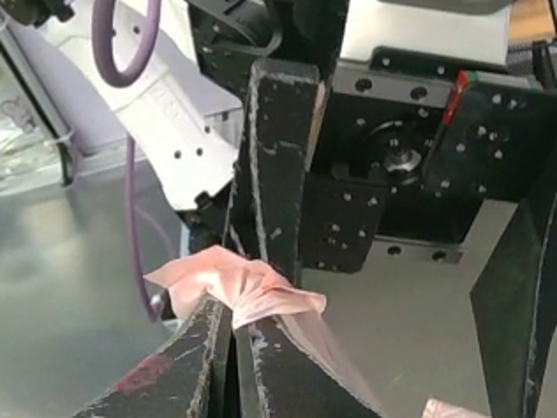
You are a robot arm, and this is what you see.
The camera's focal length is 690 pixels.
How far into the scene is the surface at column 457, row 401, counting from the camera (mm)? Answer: 570mm from the camera.
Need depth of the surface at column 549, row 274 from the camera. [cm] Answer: The camera is 24.3cm from the surface at column 549, row 274.
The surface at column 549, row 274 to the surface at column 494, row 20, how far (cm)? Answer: Best guess: 8.9cm.
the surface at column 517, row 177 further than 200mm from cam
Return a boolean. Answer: True
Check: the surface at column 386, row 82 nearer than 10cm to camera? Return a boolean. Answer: False
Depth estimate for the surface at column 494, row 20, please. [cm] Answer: About 23.3cm from the camera.
